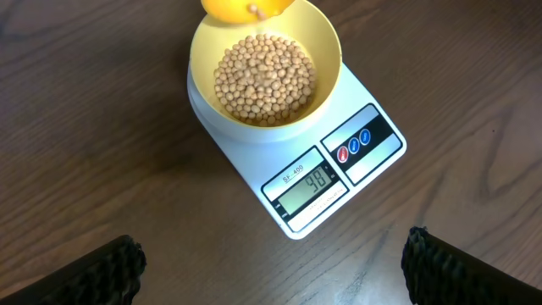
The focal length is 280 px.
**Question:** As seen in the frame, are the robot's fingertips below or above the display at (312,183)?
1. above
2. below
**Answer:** 2. below

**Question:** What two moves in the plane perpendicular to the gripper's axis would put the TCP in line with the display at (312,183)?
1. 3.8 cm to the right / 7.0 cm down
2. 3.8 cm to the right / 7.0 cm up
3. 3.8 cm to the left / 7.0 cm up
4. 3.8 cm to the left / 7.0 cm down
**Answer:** 1. 3.8 cm to the right / 7.0 cm down

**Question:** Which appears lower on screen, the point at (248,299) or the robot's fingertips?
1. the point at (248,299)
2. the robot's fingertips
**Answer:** 1. the point at (248,299)

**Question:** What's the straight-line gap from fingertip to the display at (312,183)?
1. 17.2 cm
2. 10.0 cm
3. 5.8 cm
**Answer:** 1. 17.2 cm

